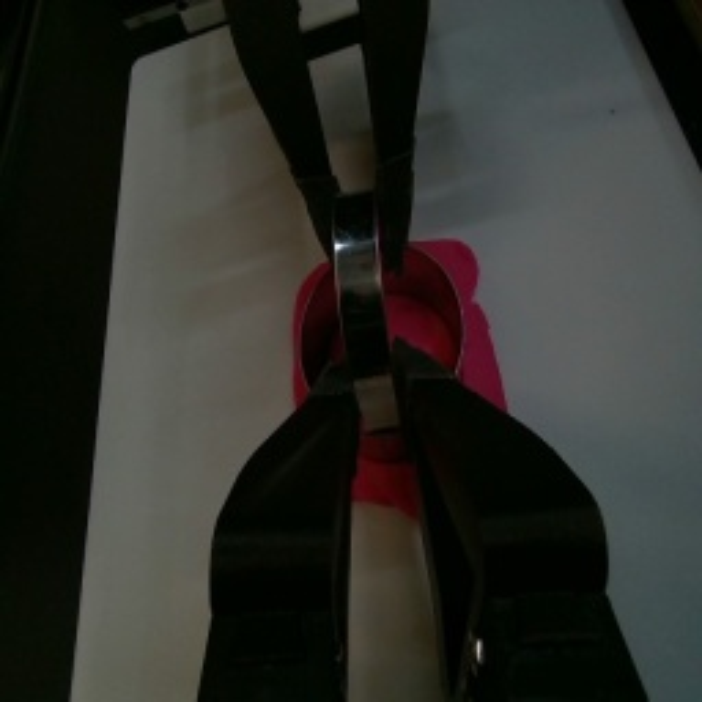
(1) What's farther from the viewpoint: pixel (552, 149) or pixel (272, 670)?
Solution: pixel (552, 149)
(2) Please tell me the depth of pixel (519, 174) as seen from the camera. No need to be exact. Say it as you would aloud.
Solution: twenty-four centimetres
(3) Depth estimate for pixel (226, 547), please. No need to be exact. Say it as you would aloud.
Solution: seven centimetres
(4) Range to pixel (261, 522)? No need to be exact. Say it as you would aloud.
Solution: seven centimetres
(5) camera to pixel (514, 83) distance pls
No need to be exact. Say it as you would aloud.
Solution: twenty-five centimetres
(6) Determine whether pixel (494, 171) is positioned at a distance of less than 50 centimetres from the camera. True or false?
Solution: true
